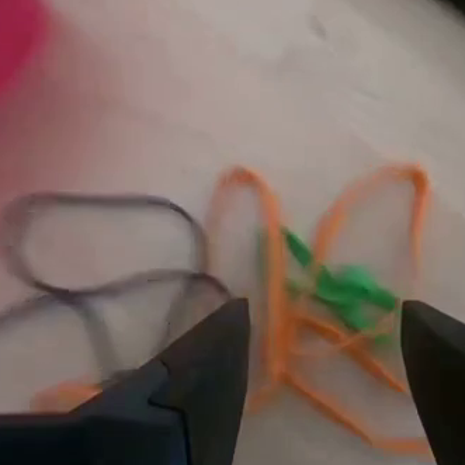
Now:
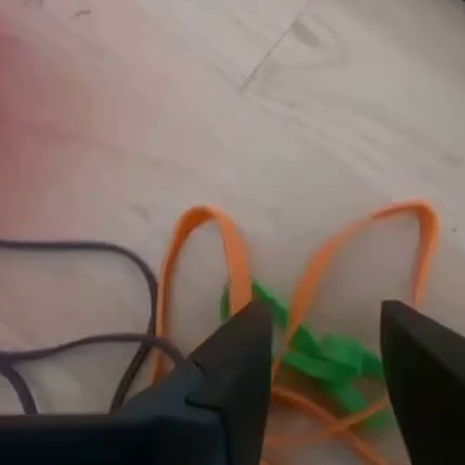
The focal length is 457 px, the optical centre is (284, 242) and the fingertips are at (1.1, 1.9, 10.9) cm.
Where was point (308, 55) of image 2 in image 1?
[321, 45]
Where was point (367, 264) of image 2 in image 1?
[373, 215]
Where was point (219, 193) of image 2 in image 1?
[249, 156]
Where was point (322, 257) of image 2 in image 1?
[337, 210]
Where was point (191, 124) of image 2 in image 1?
[225, 100]
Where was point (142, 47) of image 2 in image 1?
[181, 35]
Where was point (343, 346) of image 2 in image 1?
[354, 273]
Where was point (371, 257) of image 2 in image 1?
[376, 210]
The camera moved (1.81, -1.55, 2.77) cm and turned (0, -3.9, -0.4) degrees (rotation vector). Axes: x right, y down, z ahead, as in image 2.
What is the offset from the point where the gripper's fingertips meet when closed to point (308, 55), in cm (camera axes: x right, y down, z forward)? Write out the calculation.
Match in image 1: (321, 45)
Lens distortion: small
Without the rotation = (321, 45) rotated by (0, 3.9, 0.4) degrees = (354, 44)
Parallax in x = 354 - 308 = 46 px
Pixels from centre = 354 - 284 = 70 px
Depth = (focal length × move right - pixels from centre × move ahead) / parallax = (457 × 1.81 - 70 × 2.77) / 46 = (827.17 - 193.9) / 46 = 633.27 / 46 = 13.8 cm
Right of the camera = (x - centre x) × depth / focal length = (308 - 284) × 13.8 / 457 = 0.7 cm
Down from the camera = (y - centre y) × depth / focal length = (55 - 242) × 13.8 / 457 = -5.6 cm
From the fingertips = (right, down, depth) - fingertips = (0.7, -5.6, 13.8) - (1.1, 1.9, 10.9) = (-0.4, -7.5, 2.9) cm
If I closed now, would that point be between the fingertips? no
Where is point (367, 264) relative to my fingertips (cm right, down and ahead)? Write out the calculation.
Match in image 1: (373, 215)
Lens distortion: small
Without the rotation = (373, 215) rotated by (0, 3.9, 0.4) degrees = (406, 215)
Parallax in y = 215 - 264 = -49 px
Pixels from centre = 215 - 242 = -27 px
Depth = (focal length × move down - pixels from centre × move ahead) / parallax = (457 × (-1.55) - (-27) × 2.77) / (-49) = (-708.35 - (-74.79)) / (-49) = -633.56 / (-49) = 12.9 cm
Right of the camera = (x - centre x) × depth / focal length = (367 - 284) × 12.9 / 457 = 2.3 cm
Down from the camera = (y - centre y) × depth / focal length = (264 - 242) × 12.9 / 457 = 0.6 cm
From the fingertips = (right, down, depth) - fingertips = (2.3, 0.6, 12.9) - (1.1, 1.9, 10.9) = (1.2, -1.3, 2.0) cm
If I closed now, would that point be between the fingertips? no
